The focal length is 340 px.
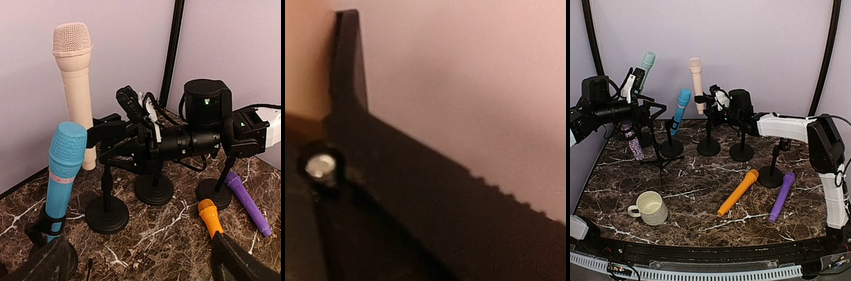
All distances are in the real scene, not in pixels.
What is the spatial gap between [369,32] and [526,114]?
0.687 feet

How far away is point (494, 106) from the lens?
35.0cm

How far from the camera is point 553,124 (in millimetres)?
318

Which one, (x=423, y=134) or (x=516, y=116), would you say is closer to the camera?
(x=516, y=116)

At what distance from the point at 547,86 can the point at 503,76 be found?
0.046 meters

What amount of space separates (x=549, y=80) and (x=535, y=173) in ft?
0.365

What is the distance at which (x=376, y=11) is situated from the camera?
0.369 meters

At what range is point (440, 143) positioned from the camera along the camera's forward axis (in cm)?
42.7

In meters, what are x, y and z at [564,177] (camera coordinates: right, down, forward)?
(0.150, 0.038, 0.341)

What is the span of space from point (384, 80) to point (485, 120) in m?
0.144

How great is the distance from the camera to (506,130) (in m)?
0.358

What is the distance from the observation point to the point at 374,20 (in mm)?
380

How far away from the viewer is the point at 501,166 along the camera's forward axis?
1.272 feet

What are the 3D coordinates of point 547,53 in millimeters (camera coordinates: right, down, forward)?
(111, -76, 284)

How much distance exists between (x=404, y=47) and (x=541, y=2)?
0.170 m

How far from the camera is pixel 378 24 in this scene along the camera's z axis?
1.248 ft

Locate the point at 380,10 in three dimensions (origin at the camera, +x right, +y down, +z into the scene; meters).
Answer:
(-0.048, -0.149, 0.365)

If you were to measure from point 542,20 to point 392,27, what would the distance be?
17.3 centimetres

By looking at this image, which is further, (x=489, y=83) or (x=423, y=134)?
(x=423, y=134)

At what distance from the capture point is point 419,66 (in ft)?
1.246
